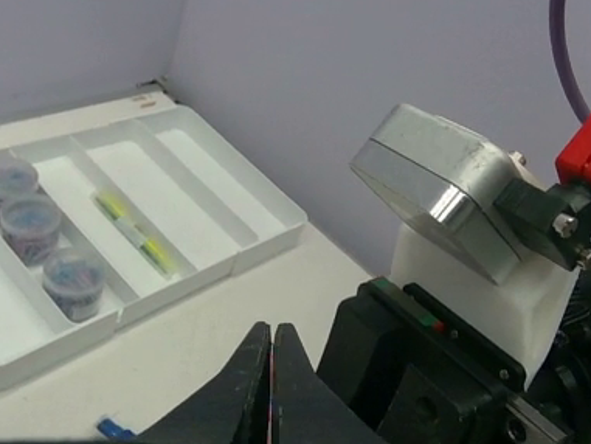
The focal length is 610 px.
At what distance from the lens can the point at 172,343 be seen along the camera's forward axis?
0.634 m

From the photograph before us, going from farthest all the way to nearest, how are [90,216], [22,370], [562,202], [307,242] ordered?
[307,242] > [90,216] > [22,370] > [562,202]

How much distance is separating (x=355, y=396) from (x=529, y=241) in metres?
0.068

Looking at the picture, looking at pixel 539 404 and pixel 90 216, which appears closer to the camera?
pixel 539 404

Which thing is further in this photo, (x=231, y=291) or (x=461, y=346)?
(x=231, y=291)

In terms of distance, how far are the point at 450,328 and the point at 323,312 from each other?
1.885ft

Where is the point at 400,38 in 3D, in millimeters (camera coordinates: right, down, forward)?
(129, -223, 754)

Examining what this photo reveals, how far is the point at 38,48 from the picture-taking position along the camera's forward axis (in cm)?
81.3

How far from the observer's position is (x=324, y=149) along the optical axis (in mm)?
880

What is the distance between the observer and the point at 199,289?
0.701 meters

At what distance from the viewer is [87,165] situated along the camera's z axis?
30.28 inches

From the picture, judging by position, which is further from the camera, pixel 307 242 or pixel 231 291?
pixel 307 242

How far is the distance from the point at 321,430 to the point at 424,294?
115mm

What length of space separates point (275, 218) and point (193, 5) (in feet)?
1.221

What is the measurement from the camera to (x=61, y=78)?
873 millimetres

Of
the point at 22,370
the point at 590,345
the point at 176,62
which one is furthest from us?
the point at 176,62

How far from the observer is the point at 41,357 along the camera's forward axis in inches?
21.39

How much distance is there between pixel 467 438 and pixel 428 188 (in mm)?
66

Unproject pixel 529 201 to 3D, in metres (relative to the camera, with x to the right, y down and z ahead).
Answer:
(0.052, -0.005, 0.135)

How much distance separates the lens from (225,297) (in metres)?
0.709

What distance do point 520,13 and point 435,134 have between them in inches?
23.02

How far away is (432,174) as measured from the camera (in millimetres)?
144

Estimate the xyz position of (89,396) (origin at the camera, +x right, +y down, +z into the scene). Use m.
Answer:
(-0.194, 0.164, 0.558)
